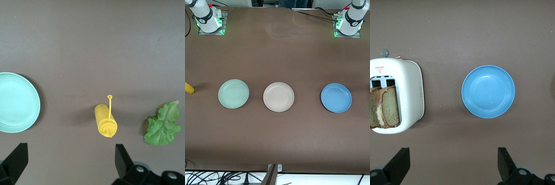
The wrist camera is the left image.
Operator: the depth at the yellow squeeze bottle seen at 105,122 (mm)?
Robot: Close to 358 mm.
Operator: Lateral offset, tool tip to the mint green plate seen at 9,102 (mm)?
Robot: Just about 228 mm left.
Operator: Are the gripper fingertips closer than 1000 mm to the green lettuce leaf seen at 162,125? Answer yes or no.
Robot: yes
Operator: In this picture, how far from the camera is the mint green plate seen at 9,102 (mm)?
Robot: 490 mm.
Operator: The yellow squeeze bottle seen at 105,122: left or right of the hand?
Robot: Right, that's it.
